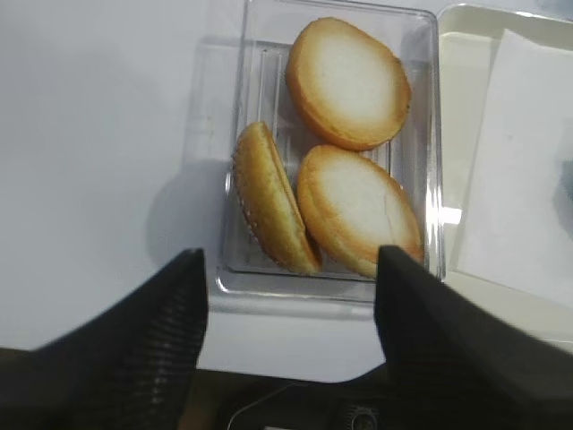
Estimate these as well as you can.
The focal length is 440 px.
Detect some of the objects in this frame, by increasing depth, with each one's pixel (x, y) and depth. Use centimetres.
1. white paper napkin: [517, 232], 32.5 cm
2. clear plastic container: [412, 158], 33.1 cm
3. cream plastic tray: [469, 36], 36.3 cm

